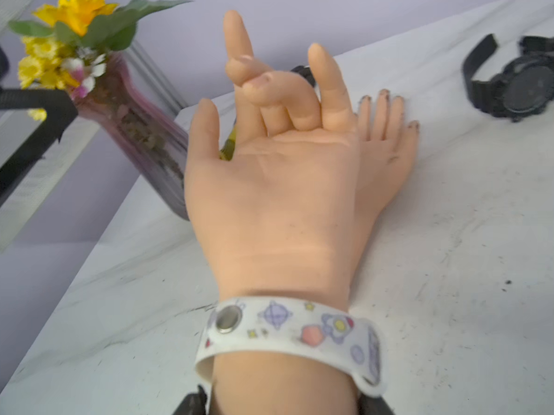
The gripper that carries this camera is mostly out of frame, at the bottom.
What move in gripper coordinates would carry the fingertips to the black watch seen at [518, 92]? right: 21.0 cm, up: 6.7 cm, forward: 23.7 cm
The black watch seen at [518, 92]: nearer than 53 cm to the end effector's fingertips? yes
